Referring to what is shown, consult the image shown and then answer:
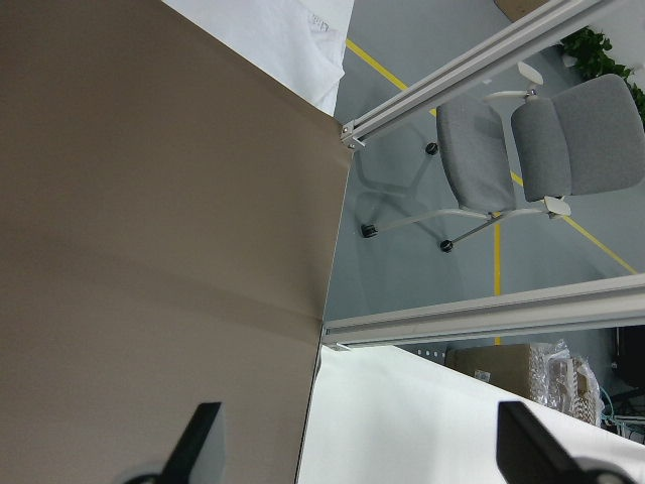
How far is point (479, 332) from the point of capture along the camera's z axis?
42.3 centimetres

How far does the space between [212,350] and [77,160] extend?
8.94 inches

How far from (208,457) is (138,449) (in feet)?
1.127

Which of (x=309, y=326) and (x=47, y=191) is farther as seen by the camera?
(x=309, y=326)

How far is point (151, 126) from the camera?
50.1 cm

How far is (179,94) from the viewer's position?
52.8cm

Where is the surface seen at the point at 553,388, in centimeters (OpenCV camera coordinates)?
(76.6, 49.4, 155.1)

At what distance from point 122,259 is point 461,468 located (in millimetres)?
554

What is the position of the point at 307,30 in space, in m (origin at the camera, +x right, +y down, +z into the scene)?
(-0.025, -0.328, 0.729)

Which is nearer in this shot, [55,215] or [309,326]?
[55,215]

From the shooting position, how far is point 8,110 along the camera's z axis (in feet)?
1.388

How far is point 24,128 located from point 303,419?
407mm

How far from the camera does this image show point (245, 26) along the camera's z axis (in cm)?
66.2

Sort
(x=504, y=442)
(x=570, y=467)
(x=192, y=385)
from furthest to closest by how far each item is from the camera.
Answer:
1. (x=192, y=385)
2. (x=504, y=442)
3. (x=570, y=467)

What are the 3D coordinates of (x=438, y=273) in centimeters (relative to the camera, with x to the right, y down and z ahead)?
(44.1, 12.8, 178.6)

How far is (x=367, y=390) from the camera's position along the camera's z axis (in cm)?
60.6

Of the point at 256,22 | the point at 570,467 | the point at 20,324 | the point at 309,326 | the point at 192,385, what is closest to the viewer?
the point at 570,467

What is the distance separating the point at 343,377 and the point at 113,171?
35.6 cm

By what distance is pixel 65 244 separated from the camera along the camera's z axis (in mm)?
422

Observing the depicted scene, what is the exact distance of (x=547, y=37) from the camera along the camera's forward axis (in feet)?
1.572

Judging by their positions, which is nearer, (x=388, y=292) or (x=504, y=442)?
(x=504, y=442)

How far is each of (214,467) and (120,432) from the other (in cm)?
33.5

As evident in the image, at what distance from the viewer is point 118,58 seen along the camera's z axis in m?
0.495
